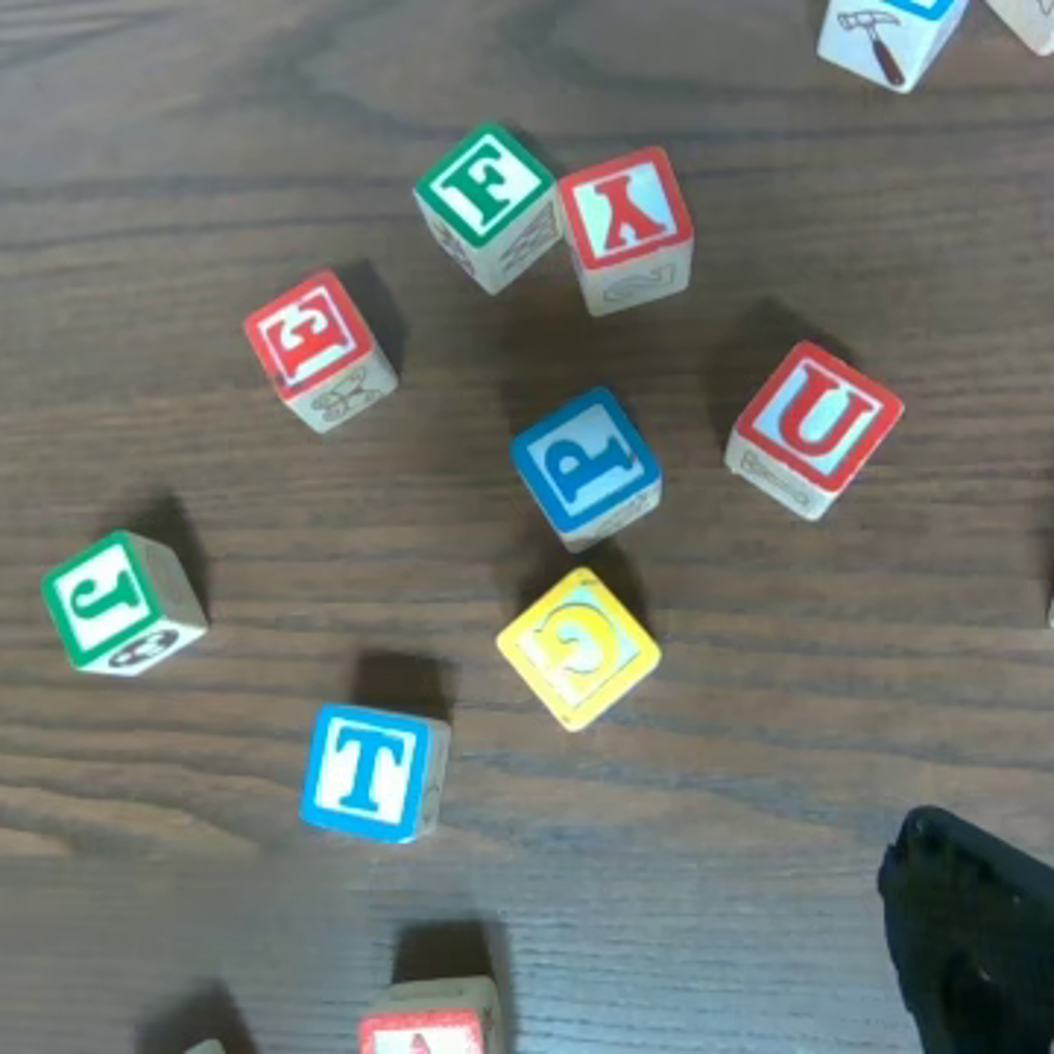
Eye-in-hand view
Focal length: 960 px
If you stretched a string from the yellow cube at (581, 648) straight to the pale block at (894, 42), how long would it be? Answer: They're about 18.8 cm apart.
Give your best guess for how wide the blue-edged cube at (587, 466) is. Answer: That'd be about 3.0 cm.
For my lab report, what is the width of the yellow cube at (581, 648)? Answer: The yellow cube at (581, 648): about 2.9 cm.
